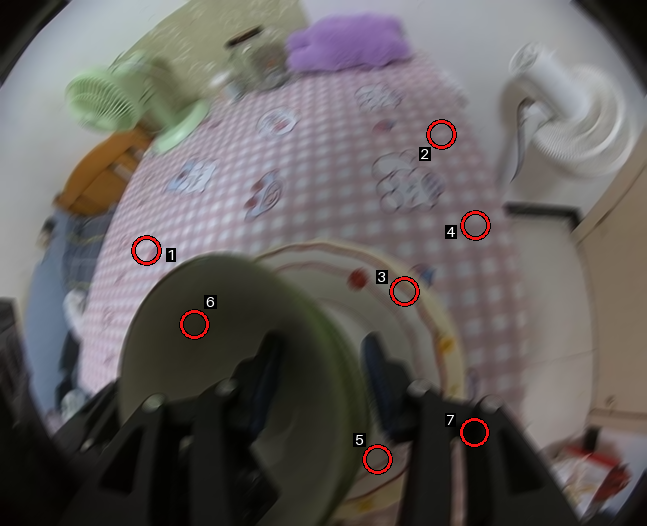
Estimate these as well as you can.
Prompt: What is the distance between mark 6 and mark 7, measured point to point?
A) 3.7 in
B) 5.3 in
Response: B)

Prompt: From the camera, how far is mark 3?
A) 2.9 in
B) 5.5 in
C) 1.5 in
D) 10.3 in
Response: B)

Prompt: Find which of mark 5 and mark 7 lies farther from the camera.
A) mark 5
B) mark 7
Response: A)

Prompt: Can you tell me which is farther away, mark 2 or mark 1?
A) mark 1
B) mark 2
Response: A)

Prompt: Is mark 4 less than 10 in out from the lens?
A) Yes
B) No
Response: A)

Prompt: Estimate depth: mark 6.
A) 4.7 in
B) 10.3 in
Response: A)

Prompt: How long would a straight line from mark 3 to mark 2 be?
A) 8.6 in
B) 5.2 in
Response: A)

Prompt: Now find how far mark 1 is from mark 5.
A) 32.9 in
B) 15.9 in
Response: B)

